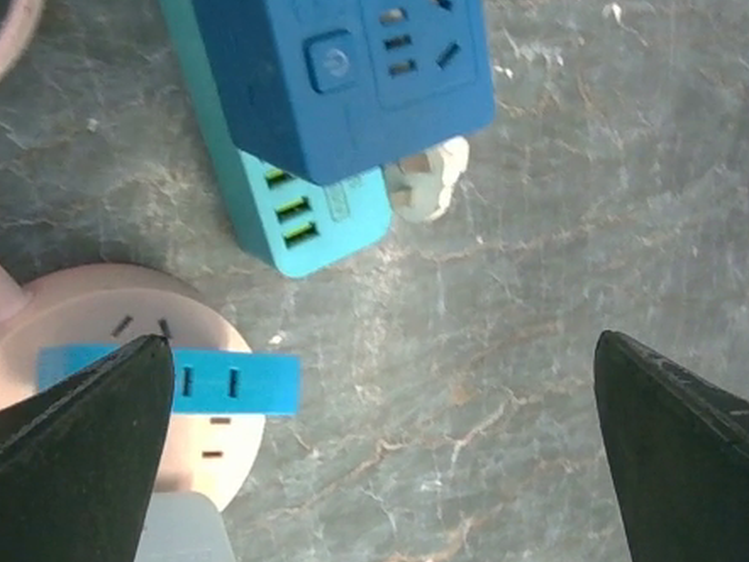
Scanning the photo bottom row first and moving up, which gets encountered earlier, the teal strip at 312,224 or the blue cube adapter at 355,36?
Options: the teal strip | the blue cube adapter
the teal strip
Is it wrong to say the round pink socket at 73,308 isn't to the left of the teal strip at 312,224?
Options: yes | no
yes
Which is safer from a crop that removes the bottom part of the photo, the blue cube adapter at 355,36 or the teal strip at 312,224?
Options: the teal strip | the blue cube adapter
the blue cube adapter
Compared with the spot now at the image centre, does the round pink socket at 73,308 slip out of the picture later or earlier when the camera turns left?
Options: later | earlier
later
